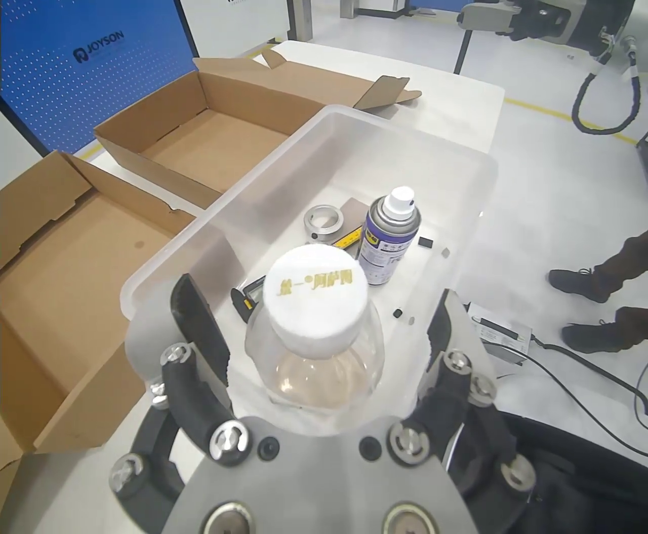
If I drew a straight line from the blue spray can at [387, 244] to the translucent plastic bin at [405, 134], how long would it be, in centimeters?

14

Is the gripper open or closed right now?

The gripper is open, with its fingers spread apart.

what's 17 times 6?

102

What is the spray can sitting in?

the translucent plastic bin

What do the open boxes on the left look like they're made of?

They look like brown cardboard.

